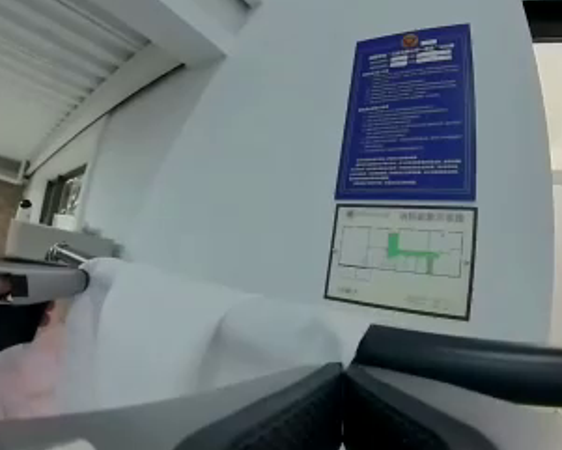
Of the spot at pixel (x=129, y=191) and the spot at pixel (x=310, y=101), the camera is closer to the spot at pixel (x=310, y=101).
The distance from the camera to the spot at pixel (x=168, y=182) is 1094 mm.
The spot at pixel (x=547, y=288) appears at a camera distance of 327 mm.
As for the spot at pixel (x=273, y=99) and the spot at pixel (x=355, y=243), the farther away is the spot at pixel (x=273, y=99).
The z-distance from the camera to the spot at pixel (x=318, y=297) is 595 mm.
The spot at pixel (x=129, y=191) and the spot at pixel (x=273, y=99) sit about 876 mm from each other.
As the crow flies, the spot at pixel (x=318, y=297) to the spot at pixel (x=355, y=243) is 144 mm.
